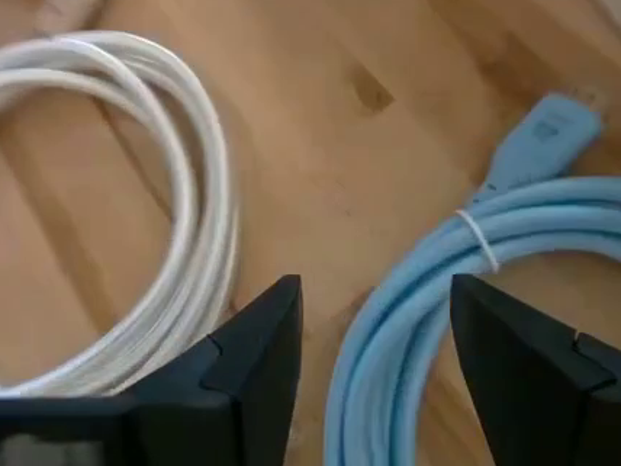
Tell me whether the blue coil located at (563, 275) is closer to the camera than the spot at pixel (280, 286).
No.
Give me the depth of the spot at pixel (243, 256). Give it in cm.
16.8 cm.
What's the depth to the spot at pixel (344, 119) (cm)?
16.5 cm.
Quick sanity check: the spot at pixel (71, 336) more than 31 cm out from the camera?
No.
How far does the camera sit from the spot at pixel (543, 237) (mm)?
135 mm.
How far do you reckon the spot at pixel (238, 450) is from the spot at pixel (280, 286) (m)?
0.044 m.
